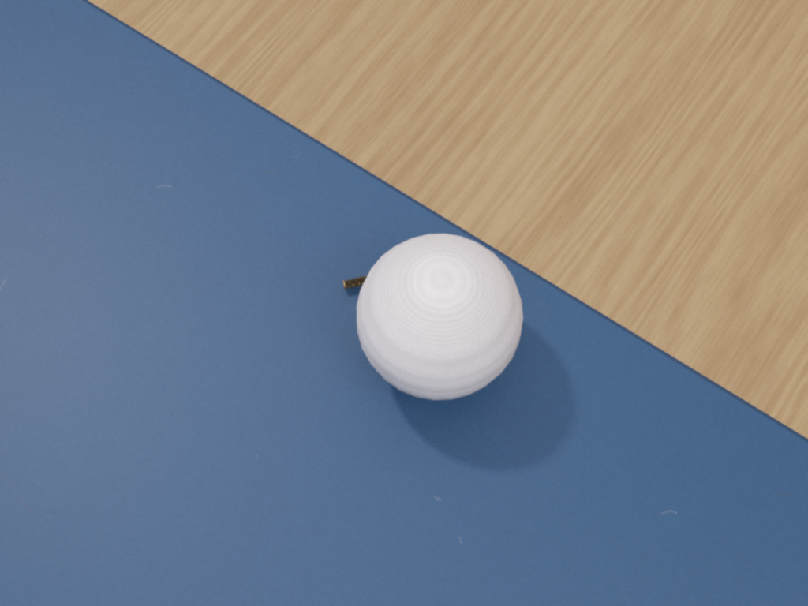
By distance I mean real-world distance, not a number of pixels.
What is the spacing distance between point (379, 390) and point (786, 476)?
111 millimetres

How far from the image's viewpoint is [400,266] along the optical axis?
1.030 ft

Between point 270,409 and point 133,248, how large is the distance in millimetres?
65

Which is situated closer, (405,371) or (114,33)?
(405,371)

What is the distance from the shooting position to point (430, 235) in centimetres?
32.3

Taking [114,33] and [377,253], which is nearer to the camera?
[377,253]

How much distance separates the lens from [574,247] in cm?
130.9

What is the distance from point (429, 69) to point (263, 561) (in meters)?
1.135

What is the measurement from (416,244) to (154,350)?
83 millimetres

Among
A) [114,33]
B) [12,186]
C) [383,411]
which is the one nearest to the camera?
[383,411]

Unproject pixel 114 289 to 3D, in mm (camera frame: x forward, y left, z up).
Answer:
(356, 82, 4)

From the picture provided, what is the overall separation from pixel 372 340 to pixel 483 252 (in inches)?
1.42

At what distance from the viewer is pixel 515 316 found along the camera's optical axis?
318mm

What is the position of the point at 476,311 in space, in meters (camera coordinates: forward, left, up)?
(0.308, -0.018, -0.002)

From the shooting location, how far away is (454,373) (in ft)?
1.023

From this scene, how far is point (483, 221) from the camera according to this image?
132.2 centimetres

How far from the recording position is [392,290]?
311 mm

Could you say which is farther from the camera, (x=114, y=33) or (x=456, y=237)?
(x=114, y=33)

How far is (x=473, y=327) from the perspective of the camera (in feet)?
1.011

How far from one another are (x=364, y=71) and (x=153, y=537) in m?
1.128

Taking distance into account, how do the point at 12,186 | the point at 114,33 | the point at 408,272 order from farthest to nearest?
the point at 114,33, the point at 12,186, the point at 408,272

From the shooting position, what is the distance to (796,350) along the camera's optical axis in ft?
4.127

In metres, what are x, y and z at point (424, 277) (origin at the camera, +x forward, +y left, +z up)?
(0.309, -0.005, 0.006)
